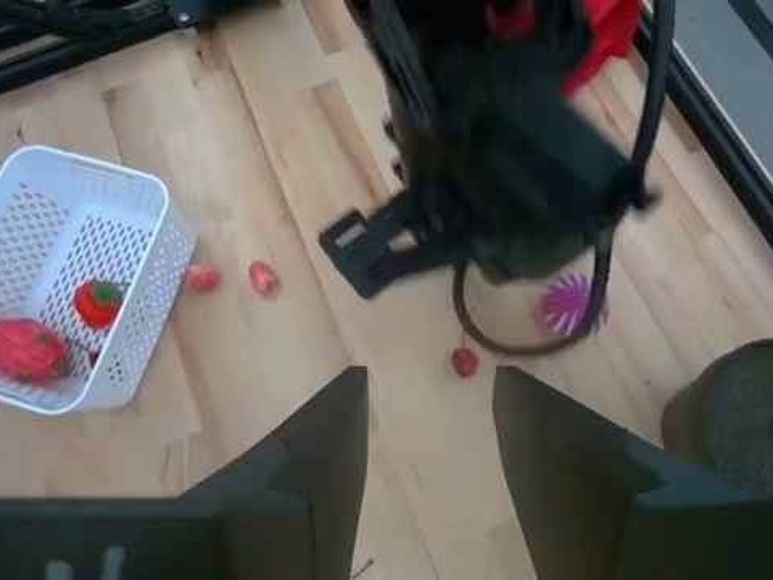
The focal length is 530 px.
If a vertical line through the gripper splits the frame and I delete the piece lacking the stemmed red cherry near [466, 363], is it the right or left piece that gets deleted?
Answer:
left
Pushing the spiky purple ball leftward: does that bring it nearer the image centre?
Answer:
yes
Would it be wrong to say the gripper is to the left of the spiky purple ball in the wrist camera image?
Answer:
no
